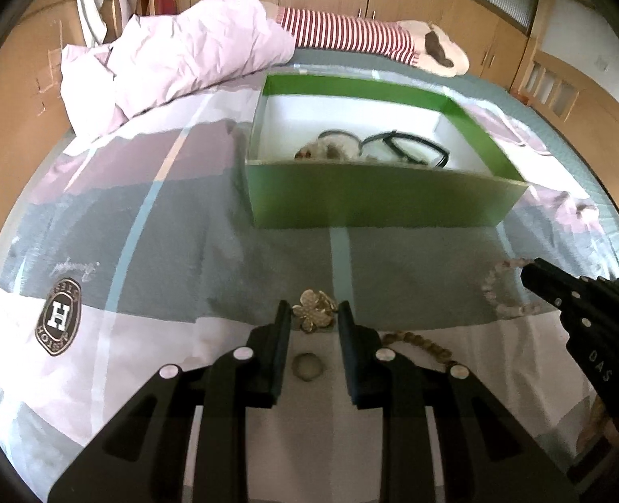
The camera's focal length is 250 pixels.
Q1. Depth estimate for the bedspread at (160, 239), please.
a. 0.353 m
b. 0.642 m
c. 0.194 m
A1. c

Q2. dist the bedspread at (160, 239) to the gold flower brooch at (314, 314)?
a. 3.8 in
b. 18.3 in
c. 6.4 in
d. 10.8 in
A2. c

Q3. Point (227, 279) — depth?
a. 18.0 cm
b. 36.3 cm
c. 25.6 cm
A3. a

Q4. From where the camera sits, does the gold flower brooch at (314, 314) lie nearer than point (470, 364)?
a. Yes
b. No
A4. a

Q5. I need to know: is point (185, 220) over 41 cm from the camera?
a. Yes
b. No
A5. b

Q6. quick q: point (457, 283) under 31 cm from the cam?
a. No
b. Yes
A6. b

